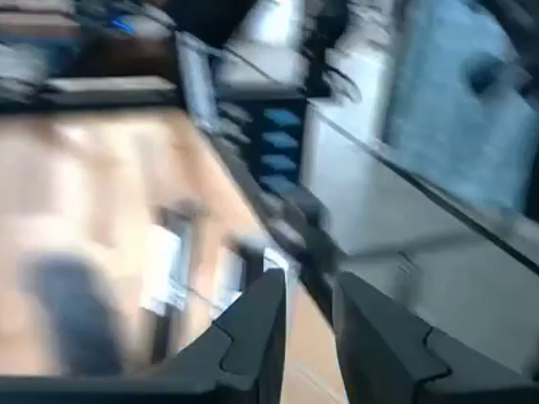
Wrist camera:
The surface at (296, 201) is 5.5cm above the table.
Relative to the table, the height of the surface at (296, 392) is 0.0cm.
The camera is 22.2cm above the table.
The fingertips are 15.1cm off the table.
